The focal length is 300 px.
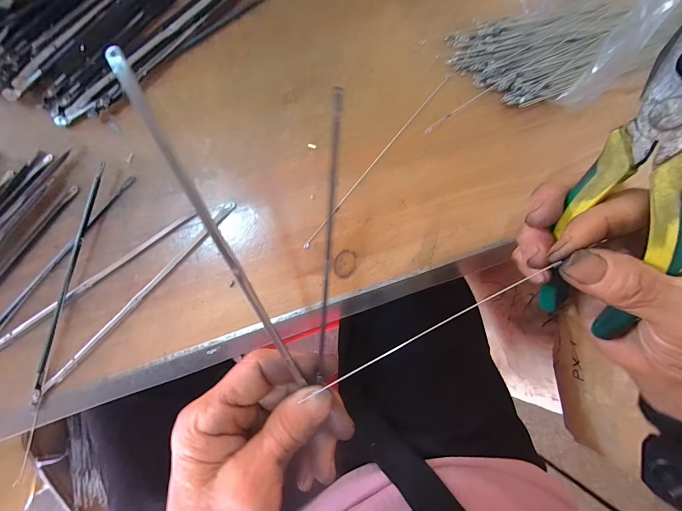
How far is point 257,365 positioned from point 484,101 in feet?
0.810

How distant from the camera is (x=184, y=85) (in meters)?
0.215

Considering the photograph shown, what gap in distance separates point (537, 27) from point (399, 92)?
113 mm

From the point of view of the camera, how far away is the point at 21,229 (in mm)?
202

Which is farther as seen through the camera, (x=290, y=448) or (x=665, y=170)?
(x=290, y=448)

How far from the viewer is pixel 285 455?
0.497 feet

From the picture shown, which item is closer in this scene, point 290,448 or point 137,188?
point 290,448

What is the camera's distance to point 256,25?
21.7 centimetres

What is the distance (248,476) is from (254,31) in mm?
274

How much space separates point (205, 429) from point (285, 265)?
4.38 inches

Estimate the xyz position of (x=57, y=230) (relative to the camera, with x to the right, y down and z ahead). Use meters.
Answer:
(-0.193, -0.017, 0.207)

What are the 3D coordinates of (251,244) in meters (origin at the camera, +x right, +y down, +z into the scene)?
(-0.065, -0.008, 0.221)

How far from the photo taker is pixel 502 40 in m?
0.225

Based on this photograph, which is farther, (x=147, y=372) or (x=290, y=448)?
(x=147, y=372)

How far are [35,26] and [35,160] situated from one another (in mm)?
82

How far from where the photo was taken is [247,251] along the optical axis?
0.722 ft

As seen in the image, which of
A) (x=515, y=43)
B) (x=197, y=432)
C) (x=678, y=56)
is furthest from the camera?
(x=515, y=43)

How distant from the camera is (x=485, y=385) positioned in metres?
0.323

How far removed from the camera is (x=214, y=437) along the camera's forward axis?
14.8 centimetres

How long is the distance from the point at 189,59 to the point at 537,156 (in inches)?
10.51

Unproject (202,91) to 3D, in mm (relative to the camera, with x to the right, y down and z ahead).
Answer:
(-99, -118, 218)

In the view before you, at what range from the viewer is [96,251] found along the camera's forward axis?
20.9 centimetres

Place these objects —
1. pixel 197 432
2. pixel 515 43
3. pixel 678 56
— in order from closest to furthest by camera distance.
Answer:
pixel 678 56 → pixel 197 432 → pixel 515 43
